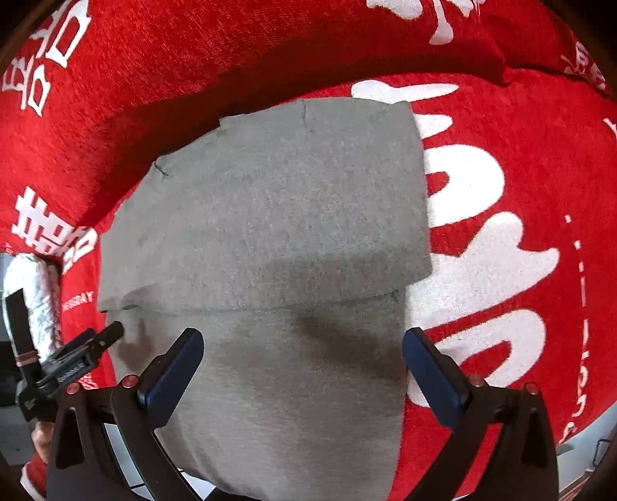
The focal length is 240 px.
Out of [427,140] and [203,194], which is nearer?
[427,140]

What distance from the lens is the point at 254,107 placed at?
236mm

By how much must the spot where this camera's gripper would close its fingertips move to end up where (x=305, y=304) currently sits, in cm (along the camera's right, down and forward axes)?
(0.0, -0.7, 3.7)

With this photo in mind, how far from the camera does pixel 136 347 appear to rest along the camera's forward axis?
24.2cm

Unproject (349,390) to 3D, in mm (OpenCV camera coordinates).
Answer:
(32, 91, 150)

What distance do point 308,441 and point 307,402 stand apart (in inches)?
1.60

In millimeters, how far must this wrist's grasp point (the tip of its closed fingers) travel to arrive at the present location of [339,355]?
46

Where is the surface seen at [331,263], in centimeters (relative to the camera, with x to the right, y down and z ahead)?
(1.9, 0.1, 16.1)

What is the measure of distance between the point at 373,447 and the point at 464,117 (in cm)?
29.9

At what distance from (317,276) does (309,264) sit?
0.40 inches

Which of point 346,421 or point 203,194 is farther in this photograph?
point 203,194

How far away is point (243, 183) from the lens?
20.1 cm

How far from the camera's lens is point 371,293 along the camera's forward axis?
0.489ft

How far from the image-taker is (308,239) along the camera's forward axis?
0.558ft

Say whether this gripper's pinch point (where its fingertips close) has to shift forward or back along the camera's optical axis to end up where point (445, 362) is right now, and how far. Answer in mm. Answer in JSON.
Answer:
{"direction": "back", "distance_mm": 54}

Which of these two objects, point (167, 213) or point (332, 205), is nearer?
point (332, 205)

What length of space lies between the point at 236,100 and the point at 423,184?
0.731 ft

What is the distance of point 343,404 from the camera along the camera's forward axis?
0.490 feet

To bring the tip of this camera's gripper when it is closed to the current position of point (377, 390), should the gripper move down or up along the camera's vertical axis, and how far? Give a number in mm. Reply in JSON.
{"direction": "down", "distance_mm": 53}

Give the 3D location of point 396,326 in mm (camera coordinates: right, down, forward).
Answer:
(61, 42, 145)

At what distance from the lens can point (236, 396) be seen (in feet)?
0.592

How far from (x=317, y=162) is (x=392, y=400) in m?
0.191

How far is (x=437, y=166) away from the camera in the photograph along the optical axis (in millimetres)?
159

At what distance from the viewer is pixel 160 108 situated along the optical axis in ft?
0.664

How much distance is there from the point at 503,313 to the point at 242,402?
0.725ft
